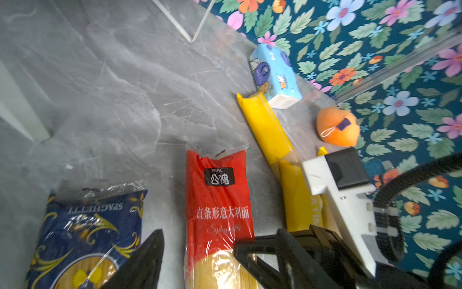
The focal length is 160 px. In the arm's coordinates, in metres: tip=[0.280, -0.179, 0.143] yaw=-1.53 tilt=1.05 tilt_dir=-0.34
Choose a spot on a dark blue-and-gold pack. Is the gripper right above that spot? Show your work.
Dark blue-and-gold pack: pixel (90, 230)
Where the gripper would land: (159, 237)
Gap right in the image ≈ -0.068 m
Gap up in the image ≈ 0.006 m
Image right, in the arm's axes = (cos(yaw), sin(yaw)) = (cos(-1.53), sin(-1.53)) = (0.041, -0.999)
Image up, in the arm's axes = (-sin(yaw), cos(yaw)) = (0.999, 0.041)
Move = gap right * image right + gap up * image up = -0.068 * (0.041, -0.999) + 0.006 * (0.999, 0.041) = (0.003, 0.068) m
Goal = tip + move = (0.280, -0.179) + (0.003, 0.068) = (0.283, -0.111) m
Distance to move = sqrt(0.003^2 + 0.068^2) = 0.068 m
Lined up (within 0.02 m)? 0.068 >= 0.02, so no
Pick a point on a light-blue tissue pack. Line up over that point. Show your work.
Light-blue tissue pack: pixel (270, 63)
Where the gripper would land: (159, 237)
Gap right in the image ≈ 0.178 m
Gap up in the image ≈ 0.331 m
Image right, in the arm's axes = (cos(yaw), sin(yaw)) = (cos(-1.53), sin(-1.53)) = (0.041, -0.999)
Image up, in the arm's axes = (-sin(yaw), cos(yaw)) = (0.999, 0.041)
Move = gap right * image right + gap up * image up = 0.178 * (0.041, -0.999) + 0.331 * (0.999, 0.041) = (0.338, -0.164) m
Goal = tip + move = (0.280, -0.179) + (0.338, -0.164) = (0.618, -0.343) m
Distance to move = sqrt(0.338^2 + (-0.164)^2) = 0.376 m
Lined up before the move (within 0.02 m)? 0.376 >= 0.02, so no
